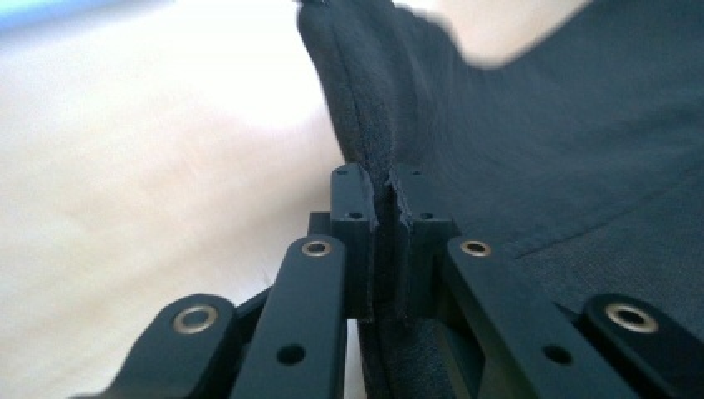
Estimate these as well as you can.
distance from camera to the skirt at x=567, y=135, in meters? 0.238 m
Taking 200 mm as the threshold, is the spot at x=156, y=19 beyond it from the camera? yes
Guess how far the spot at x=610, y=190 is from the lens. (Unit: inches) 8.3 in
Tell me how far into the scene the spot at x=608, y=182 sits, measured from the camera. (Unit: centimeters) 21.5 cm
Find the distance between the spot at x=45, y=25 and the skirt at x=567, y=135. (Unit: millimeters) 426 mm
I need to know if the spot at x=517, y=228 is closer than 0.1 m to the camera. no
